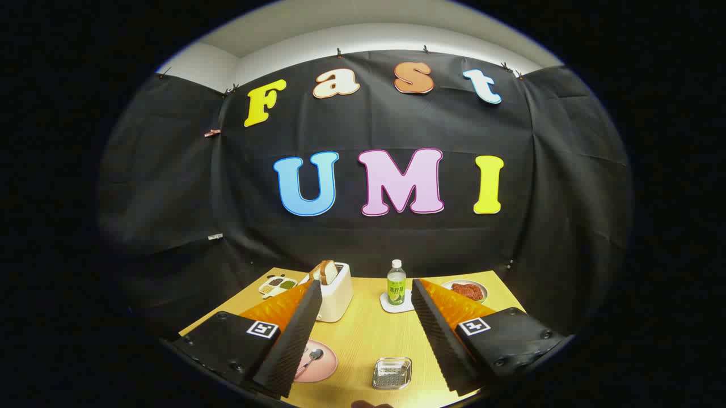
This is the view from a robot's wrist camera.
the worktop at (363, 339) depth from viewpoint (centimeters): 41
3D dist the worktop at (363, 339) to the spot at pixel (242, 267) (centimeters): 91
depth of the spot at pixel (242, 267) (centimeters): 91
